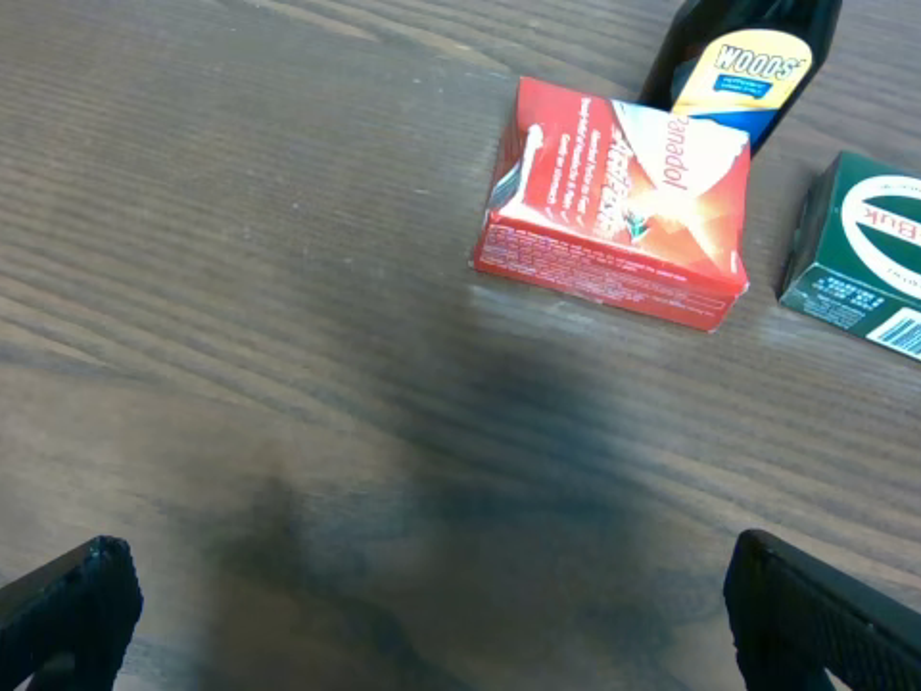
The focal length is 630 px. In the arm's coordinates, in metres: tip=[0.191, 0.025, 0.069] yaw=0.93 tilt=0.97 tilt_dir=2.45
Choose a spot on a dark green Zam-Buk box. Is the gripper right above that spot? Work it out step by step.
Dark green Zam-Buk box: pixel (904, 248)
Spot straight below the gripper: (387, 623)
Error right in the picture ≈ 0.171 m
Error up in the picture ≈ 0.116 m
Picture right, in the arm's axes = (cos(yaw), sin(yaw)) = (cos(0.93), sin(0.93)) = (0.598, 0.802)
Picture up, in the arm's axes = (-sin(yaw), cos(yaw)) = (-0.802, 0.598)
Move = error right · picture right + error up · picture up = 0.171 · (0.598, 0.802) + 0.116 · (-0.802, 0.598) = (0.009, 0.207) m
New position = tip + move = (0.191, 0.025) + (0.009, 0.207) = (0.200, 0.232) m
Length of the move = √(0.009² + 0.207²) = 0.207 m
Lined up (within 0.02 m)? 0.207 ≥ 0.02, so no
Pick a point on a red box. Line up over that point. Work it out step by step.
Red box: pixel (614, 210)
Spot straight below the gripper: (387, 623)
Error right in the picture ≈ 0.068 m
Error up in the picture ≈ 0.119 m
Picture right, in the arm's axes = (cos(yaw), sin(yaw)) = (cos(0.93), sin(0.93)) = (0.598, 0.802)
Picture up, in the arm's axes = (-sin(yaw), cos(yaw)) = (-0.802, 0.598)
Move = error right · picture right + error up · picture up = 0.068 · (0.598, 0.802) + 0.119 · (-0.802, 0.598) = (-0.055, 0.126) m
New position = tip + move = (0.191, 0.025) + (-0.055, 0.126) = (0.136, 0.151) m
Length of the move = √((-0.055)² + 0.126²) = 0.137 m
Lined up before the move (within 0.02 m)? 0.137 ≥ 0.02, so no
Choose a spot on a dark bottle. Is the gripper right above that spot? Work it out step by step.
Dark bottle: pixel (747, 47)
Spot straight below the gripper: (387, 623)
Error right in the picture ≈ 0.109 m
Error up in the picture ≈ 0.168 m
Picture right, in the arm's axes = (cos(yaw), sin(yaw)) = (cos(0.93), sin(0.93)) = (0.598, 0.802)
Picture up, in the arm's axes = (-sin(yaw), cos(yaw)) = (-0.802, 0.598)
Move = error right · picture right + error up · picture up = 0.109 · (0.598, 0.802) + 0.168 · (-0.802, 0.598) = (-0.070, 0.188) m
New position = tip + move = (0.191, 0.025) + (-0.070, 0.188) = (0.121, 0.213) m
Length of the move = √((-0.070)² + 0.188²) = 0.201 m
Lined up (within 0.02 m)? 0.201 ≥ 0.02, so no
